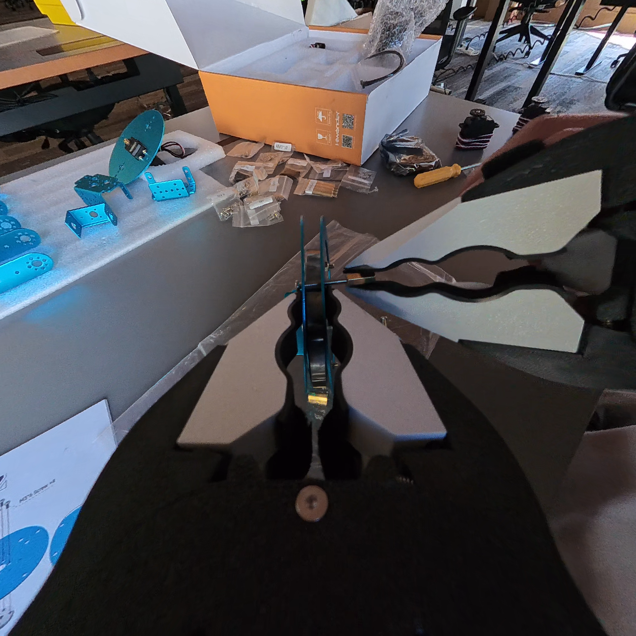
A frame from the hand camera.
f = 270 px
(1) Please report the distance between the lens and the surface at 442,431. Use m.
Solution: 0.07 meters
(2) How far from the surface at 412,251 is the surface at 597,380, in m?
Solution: 0.09 meters
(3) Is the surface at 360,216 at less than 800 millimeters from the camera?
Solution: yes
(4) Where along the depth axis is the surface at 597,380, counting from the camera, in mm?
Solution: 102 millimeters
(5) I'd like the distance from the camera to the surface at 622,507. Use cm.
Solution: 17 centimeters
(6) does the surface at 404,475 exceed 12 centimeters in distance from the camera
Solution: no
